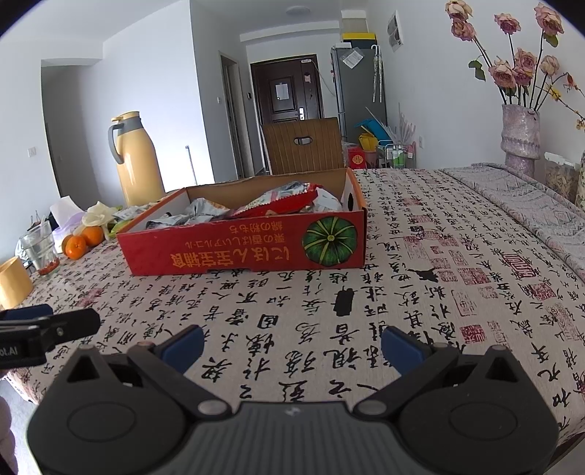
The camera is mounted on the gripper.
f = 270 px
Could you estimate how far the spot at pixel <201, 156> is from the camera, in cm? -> 270cm or so.
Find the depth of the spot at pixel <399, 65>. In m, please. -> It's 1.78m away.
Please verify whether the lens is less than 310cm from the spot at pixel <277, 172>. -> yes
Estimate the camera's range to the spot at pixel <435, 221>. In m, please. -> 0.39m, roughly.
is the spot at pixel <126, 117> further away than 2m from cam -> no
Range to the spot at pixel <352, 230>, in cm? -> Approximately 28cm.
